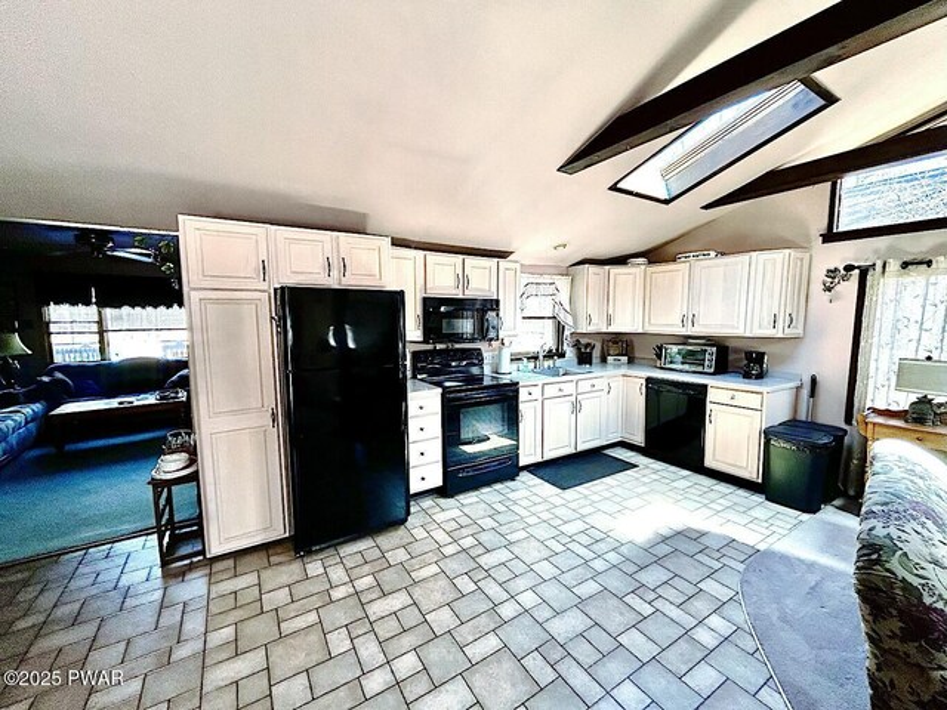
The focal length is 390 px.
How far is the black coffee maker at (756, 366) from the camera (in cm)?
389.6
